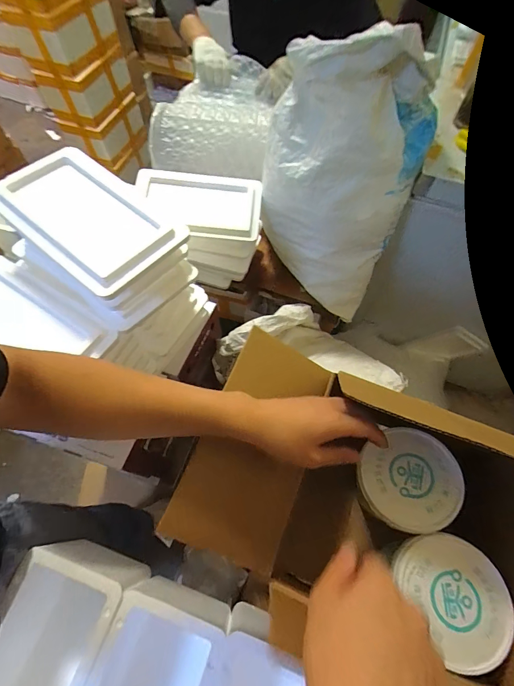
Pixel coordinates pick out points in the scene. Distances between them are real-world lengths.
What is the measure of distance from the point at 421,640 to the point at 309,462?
0.154m

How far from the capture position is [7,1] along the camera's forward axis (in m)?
1.246

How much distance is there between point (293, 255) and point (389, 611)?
26.57 inches

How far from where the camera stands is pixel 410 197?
0.739 m

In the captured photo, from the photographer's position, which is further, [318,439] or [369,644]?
[318,439]

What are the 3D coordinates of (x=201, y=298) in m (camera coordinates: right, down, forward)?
(-0.117, -0.093, 0.691)

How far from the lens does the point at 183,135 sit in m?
0.857

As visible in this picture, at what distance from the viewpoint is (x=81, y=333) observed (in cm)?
49.2

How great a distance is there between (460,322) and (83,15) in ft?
5.600

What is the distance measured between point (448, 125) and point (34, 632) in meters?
1.321

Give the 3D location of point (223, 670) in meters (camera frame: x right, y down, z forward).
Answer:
(-0.046, 0.449, 0.451)

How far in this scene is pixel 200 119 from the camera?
0.846 meters

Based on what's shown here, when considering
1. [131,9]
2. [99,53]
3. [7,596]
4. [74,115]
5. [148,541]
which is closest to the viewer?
[7,596]

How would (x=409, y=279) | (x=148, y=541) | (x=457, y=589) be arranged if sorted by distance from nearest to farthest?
(x=457, y=589) < (x=409, y=279) < (x=148, y=541)

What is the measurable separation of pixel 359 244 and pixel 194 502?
1.996ft

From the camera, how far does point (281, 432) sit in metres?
0.334

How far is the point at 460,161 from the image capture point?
2.292 ft

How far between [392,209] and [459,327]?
544mm

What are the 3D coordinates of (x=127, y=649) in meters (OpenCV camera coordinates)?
(-0.233, 0.554, 0.593)

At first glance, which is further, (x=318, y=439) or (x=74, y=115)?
(x=74, y=115)

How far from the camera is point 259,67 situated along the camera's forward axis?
0.958 m

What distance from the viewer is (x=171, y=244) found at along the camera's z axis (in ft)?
1.588
